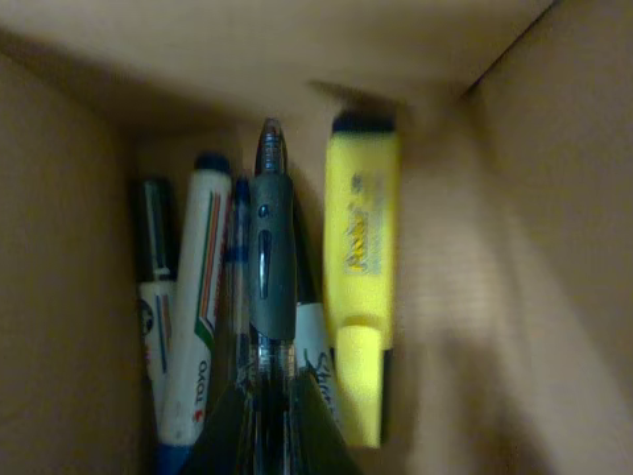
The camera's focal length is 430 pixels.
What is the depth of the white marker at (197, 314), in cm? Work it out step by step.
Real span ~ 1.5 cm
Opposite edges: (172, 312), (216, 317)
Apparent span = sqrt((216 - 172)**2 + (317 - 312)**2) = 44 px
Depth = focal length * real span / apparent span = 430 * 1.5 / 44 = 14.7 cm
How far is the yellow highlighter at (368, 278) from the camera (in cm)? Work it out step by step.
Real span ~ 2.5 cm
Opposite edges: (324, 277), (393, 280)
Apparent span = sqrt((393 - 324)**2 + (280 - 277)**2) = 69 px
Depth = focal length * real span / apparent span = 430 * 2.5 / 69 = 15.6 cm
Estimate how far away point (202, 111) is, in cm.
14.8
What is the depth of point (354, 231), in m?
0.154
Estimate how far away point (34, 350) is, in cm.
10.2
